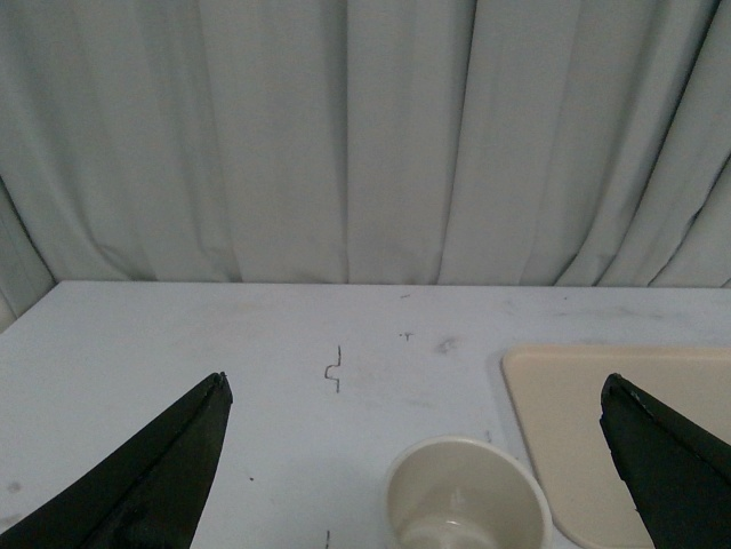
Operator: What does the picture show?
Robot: Two dark gripper fingers reach over a white table with a pale cup and a beige board or tray on it, in front of a grey curtain.
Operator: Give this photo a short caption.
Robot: A robot's view of a pale cup on a marked white tabletop.
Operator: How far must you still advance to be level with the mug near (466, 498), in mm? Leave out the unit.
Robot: 120
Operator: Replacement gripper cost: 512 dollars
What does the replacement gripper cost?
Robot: The replacement gripper costs 512 dollars.
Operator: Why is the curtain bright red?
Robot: The curtain isn't red; it's grey.
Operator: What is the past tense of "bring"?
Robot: The past tense of "bring" is "brought".
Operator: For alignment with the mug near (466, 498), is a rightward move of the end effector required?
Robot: Yes.
